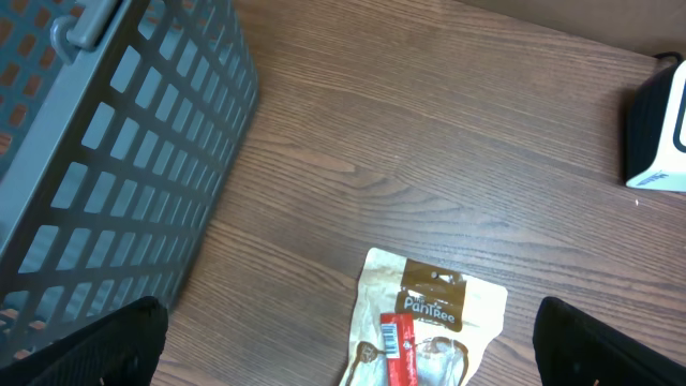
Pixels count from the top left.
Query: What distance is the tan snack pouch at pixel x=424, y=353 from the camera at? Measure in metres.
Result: 0.348m
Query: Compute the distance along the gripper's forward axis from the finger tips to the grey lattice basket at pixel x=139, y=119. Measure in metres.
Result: 0.145m
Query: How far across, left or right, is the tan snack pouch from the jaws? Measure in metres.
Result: 0.081m to the right
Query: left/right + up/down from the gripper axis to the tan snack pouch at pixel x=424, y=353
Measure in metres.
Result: 0.081m to the right and 0.225m down
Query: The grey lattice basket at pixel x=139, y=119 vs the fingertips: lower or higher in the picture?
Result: higher
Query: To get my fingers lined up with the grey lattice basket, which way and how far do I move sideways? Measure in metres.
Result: 0.129m to the left
